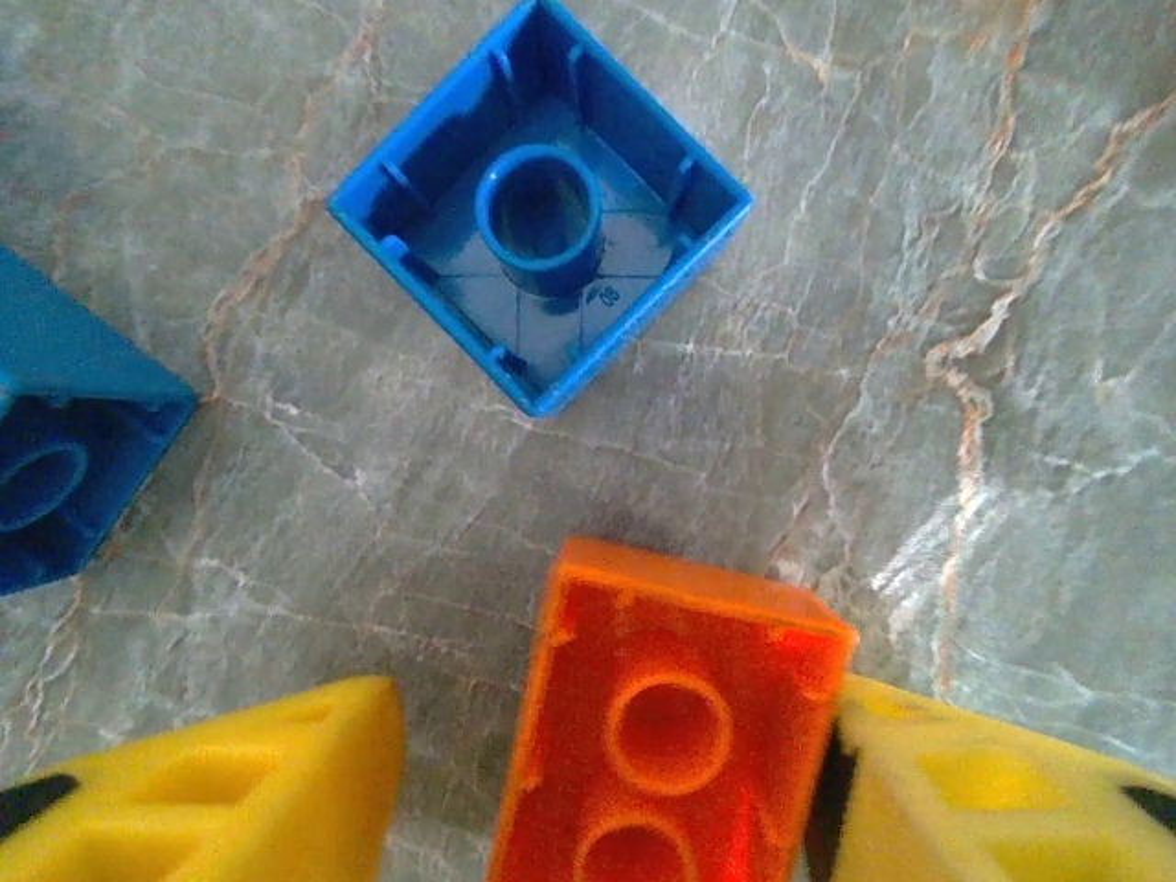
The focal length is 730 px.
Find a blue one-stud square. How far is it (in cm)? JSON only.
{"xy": [541, 203], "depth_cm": 8.3}
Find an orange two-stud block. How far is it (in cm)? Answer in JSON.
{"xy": [680, 702], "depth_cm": 8.1}
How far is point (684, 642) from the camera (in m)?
0.078
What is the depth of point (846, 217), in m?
0.095
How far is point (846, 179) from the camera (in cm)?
9.5
